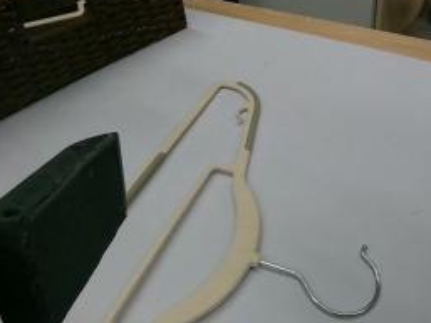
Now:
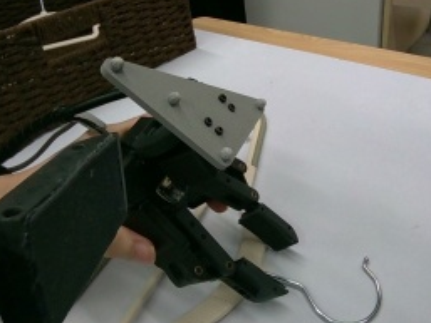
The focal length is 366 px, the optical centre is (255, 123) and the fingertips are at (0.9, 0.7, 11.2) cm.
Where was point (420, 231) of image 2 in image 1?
[419, 218]
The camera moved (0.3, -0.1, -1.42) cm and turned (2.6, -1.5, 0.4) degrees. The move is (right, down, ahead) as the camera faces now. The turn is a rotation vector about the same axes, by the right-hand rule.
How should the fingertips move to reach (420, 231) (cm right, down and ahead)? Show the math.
Match in image 1: (419, 218)
Lens distortion: small
Without the rotation = (419, 218) rotated by (-2.6, 1.5, -0.4) degrees = (434, 236)
Parallax in x = 434 − 420 = 14 px
Pixels from centre = 434 − 255 = 179 px
Depth = (focal length × move right − pixels from centre × move ahead) ÷ parallax = (366 × 0.3 − 179 × (-1.42)) ÷ 14 = (109.8 − (-254.18)) ÷ 14 = 363.98 ÷ 14 = 26.0 cm
Right of the camera ≈ 11.8 cm
Down from the camera ≈ 7.8 cm
Offset = (right, down, depth) − fingertips = (11.8, 7.8, 26.0) − (0.9, 0.7, 11.2) = (10.9, 7.1, 14.8) cm
Between the fingers? no
